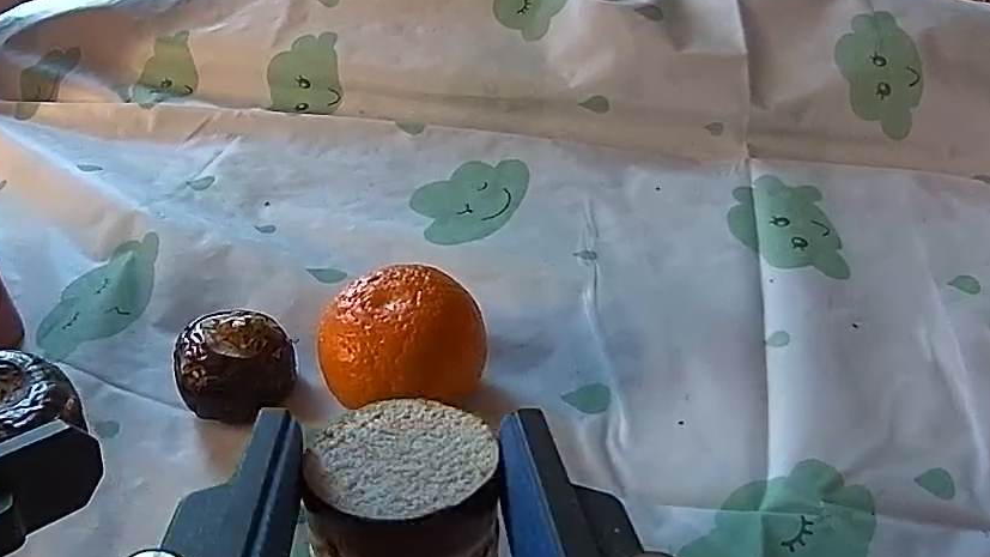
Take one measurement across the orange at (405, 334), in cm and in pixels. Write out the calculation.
Actual size ≈ 4.6 cm
Opposite edges: (317, 337), (484, 333)
Size in the image = √((484 - 317)² + (337 - 333)²) = 167 px
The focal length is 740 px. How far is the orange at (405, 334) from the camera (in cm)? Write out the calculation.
Depth = focal length × actual size / size in the image = 740 × 4.6 / 167 = 20.4 cm
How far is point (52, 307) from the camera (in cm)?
26.4
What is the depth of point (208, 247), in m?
0.273
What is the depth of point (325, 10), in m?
0.381
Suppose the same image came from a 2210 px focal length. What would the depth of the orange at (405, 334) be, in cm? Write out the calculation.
Depth = focal length × actual size / size in the image = 2210 × 4.6 / 167 = 60.9 cm
